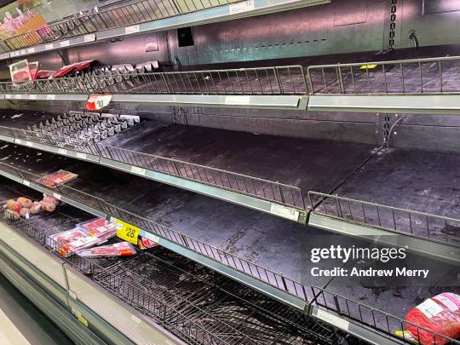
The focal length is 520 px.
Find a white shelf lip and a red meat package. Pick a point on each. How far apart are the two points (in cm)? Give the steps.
White shelf lip: pixel (213, 191), depth ≈ 219.6 cm
Red meat package: pixel (441, 319), depth ≈ 152.6 cm
Gap in the image plane ≈ 82.1 cm
Depth gap = 219.6 − 152.6 = 67.0 cm
Straight-line distance = √(gap in the image plane² + depth gap²) = √(82.1² + 67.0²) = 106.0 cm
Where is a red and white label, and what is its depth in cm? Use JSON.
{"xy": [451, 301], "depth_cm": 156.9}
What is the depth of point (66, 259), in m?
3.129
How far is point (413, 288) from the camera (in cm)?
181.1
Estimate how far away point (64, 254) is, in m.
3.152
